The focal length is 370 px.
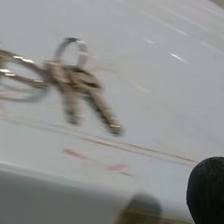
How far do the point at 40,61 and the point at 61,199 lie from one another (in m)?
0.098

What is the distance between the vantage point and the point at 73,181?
0.133 metres

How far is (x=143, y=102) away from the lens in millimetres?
215

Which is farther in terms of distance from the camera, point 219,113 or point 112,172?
point 219,113

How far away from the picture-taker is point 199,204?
101 millimetres

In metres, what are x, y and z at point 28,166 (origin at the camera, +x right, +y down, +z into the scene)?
(-0.030, 0.020, 0.129)

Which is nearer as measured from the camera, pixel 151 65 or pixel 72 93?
pixel 72 93

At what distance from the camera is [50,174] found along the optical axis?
0.428 feet

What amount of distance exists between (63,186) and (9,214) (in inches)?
0.93

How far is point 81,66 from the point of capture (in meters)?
0.226

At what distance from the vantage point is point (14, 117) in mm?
150

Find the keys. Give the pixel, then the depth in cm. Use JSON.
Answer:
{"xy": [34, 81], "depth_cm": 18.1}

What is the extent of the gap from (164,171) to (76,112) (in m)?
0.049

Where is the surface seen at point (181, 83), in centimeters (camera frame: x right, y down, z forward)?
(4.8, -2.0, 27.4)

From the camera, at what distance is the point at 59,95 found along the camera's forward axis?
179 mm

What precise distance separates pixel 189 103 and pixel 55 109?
0.106m

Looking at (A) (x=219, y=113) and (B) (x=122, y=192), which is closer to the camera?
(B) (x=122, y=192)

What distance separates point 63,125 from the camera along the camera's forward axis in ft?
0.524
